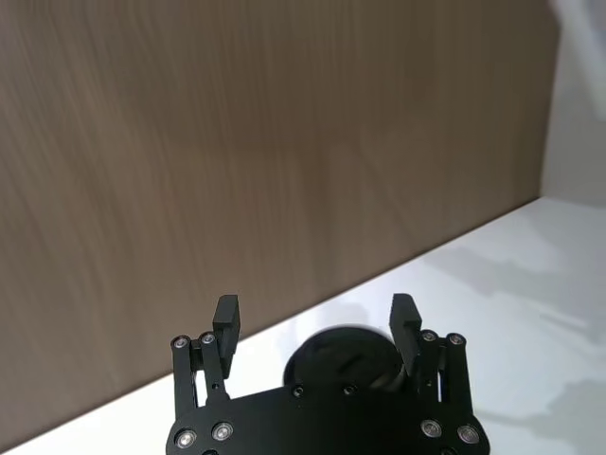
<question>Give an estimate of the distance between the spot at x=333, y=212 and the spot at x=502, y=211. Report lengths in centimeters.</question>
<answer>The distance is about 35.8 cm.</answer>
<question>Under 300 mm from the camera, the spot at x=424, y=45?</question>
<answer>No</answer>
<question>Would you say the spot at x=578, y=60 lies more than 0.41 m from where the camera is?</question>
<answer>Yes</answer>
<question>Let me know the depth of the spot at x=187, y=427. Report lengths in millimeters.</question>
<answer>It's about 110 mm away.</answer>
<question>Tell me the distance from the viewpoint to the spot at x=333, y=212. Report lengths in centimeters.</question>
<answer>44.8 cm from the camera.</answer>
